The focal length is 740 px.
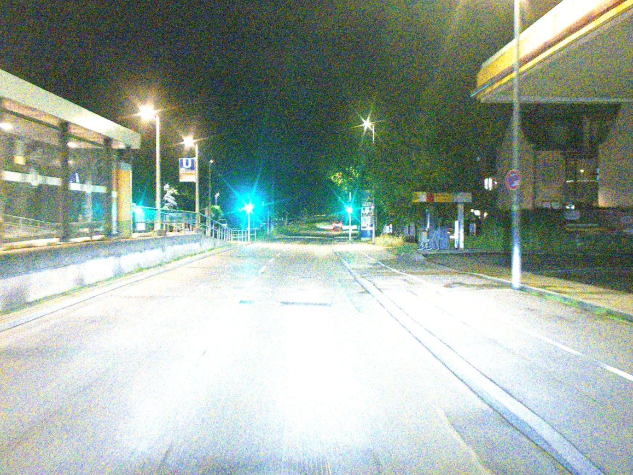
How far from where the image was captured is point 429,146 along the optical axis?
3382cm

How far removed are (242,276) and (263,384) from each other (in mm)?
14648

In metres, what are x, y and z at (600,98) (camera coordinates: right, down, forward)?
(8.56, -3.99, 22.53)

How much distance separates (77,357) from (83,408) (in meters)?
2.41

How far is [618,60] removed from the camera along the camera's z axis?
56.1 feet

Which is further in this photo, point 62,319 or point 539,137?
point 539,137

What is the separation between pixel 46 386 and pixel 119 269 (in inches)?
490

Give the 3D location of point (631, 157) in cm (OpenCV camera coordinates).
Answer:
(1657, -403, 3935)

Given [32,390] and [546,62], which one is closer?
[32,390]

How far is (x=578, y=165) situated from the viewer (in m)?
55.6

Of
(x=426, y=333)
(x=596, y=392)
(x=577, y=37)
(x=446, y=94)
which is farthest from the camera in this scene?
(x=446, y=94)

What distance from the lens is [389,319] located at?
1255 centimetres

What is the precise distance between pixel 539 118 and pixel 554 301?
49.8m

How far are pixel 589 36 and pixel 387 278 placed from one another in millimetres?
8064

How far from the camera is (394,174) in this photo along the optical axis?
118ft

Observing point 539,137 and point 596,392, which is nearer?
point 596,392

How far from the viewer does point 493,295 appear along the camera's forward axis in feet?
48.5

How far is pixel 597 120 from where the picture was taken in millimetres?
55919

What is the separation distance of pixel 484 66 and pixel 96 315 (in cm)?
1455

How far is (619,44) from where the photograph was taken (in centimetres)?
1545

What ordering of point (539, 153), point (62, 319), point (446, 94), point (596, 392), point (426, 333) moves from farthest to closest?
point (539, 153), point (446, 94), point (62, 319), point (426, 333), point (596, 392)

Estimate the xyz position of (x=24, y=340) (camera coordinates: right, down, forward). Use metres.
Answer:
(-3.80, 1.27, 9.62)

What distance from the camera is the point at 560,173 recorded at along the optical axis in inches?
2220
